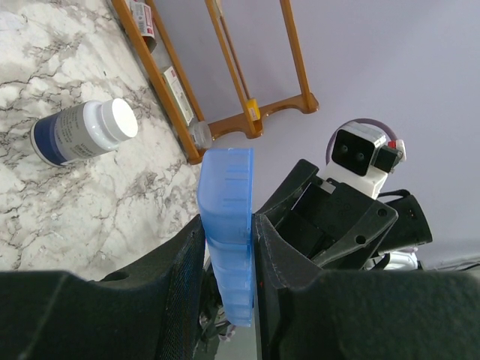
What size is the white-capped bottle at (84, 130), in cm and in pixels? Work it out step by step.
Physical size ≈ 9.4 cm
Edge pixels: (34, 147), (133, 115)
Apparent size = sqrt((133 - 34)^2 + (147 - 115)^2) = 104 px
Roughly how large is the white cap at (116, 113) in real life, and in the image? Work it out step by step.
Physical size ≈ 3.7 cm
Edge pixels: (111, 100), (127, 139)
Apparent size = sqrt((127 - 111)^2 + (139 - 100)^2) = 42 px
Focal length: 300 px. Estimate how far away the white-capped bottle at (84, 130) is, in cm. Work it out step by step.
Depth = focal length * physical size / apparent size = 300 * 9.4 / 104 = 27.1 cm
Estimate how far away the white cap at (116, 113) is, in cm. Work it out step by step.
Depth = focal length * physical size / apparent size = 300 * 3.7 / 42 = 26.4 cm
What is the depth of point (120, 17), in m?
0.490
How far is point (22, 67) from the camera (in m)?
0.284
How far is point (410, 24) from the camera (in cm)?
66.8
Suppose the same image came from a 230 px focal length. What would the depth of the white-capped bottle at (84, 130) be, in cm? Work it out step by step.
Depth = focal length * physical size / apparent size = 230 * 9.4 / 104 = 20.8 cm
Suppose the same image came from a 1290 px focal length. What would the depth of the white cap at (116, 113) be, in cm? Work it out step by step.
Depth = focal length * physical size / apparent size = 1290 * 3.7 / 42 = 113.6 cm
